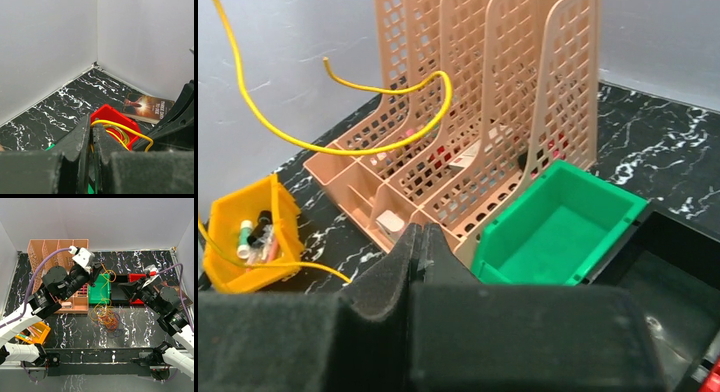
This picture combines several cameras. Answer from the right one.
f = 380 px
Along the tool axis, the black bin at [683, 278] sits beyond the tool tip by 10.5 centimetres.
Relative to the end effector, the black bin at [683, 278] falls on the right.
